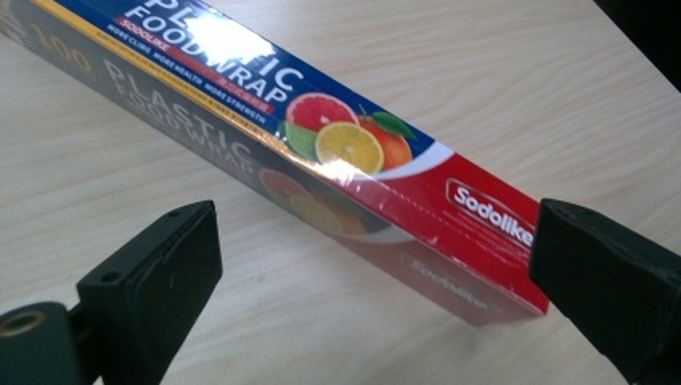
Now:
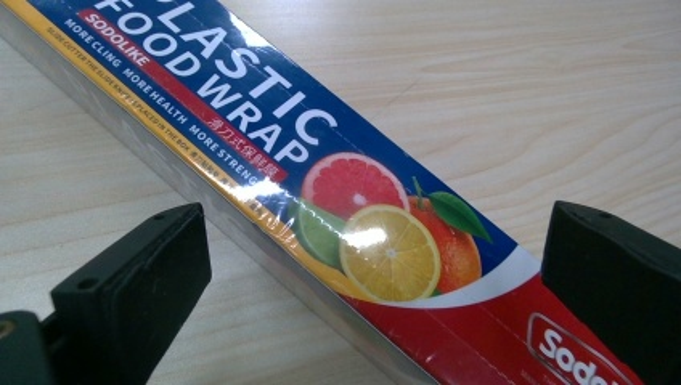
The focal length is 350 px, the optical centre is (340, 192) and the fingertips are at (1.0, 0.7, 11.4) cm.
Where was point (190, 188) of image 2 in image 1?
[206, 133]
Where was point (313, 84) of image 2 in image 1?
[283, 53]
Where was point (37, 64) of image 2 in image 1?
[73, 69]
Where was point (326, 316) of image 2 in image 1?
[312, 218]
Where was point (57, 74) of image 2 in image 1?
[93, 70]
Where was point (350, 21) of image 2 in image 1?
[304, 16]
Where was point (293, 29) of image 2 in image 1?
[260, 26]
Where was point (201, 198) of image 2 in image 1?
[216, 138]
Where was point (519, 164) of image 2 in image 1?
[449, 108]
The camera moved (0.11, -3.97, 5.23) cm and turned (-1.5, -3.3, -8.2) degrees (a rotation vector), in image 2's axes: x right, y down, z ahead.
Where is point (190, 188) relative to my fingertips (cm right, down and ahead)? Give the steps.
Match in image 1: (206, 133)
Lens distortion: small
Without the rotation = (206, 133) rotated by (1.5, 3.3, 8.2) degrees = (238, 108)
Disparity in y = 108 - 188 = -80 px
Pixels from centre = 108 - 192 = -84 px
Depth = (focal length * move down - pixels from centre * move ahead) / disparity = (350 * (-3.97) - (-84) * 5.23) / (-80) = (-1389.5 - (-439.32)) / (-80) = -950.18 / (-80) = 11.9 cm
Right of the camera = (x - centre x) * depth / focal length = (190 - 340) * 11.9 / 350 = -5.1 cm
Down from the camera = (y - centre y) * depth / focal length = (188 - 192) * 11.9 / 350 = -0.1 cm
From the fingertips = (right, down, depth) - fingertips = (-5.1, -0.1, 11.9) - (1.0, 0.7, 11.4) = (-6.1, -0.8, 0.5) cm
Between the fingers? no
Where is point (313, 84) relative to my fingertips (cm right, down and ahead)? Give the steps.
Match in image 1: (283, 53)
Lens distortion: small
Without the rotation = (283, 53) rotated by (1.5, 3.3, 8.2) degrees = (324, 38)
Disparity in y = 38 - 84 = -46 px
Pixels from centre = 38 - 192 = -154 px
Depth = (focal length * move down - pixels from centre * move ahead) / disparity = (350 * (-3.97) - (-154) * 5.23) / (-46) = (-1389.5 - (-805.42)) / (-46) = -584.08 / (-46) = 12.7 cm
Right of the camera = (x - centre x) * depth / focal length = (313 - 340) * 12.7 / 350 = -1.0 cm
Down from the camera = (y - centre y) * depth / focal length = (84 - 192) * 12.7 / 350 = -3.9 cm
From the fingertips = (right, down, depth) - fingertips = (-1.0, -3.9, 12.7) - (1.0, 0.7, 11.4) = (-2.0, -4.6, 1.3) cm
Between the fingers? no
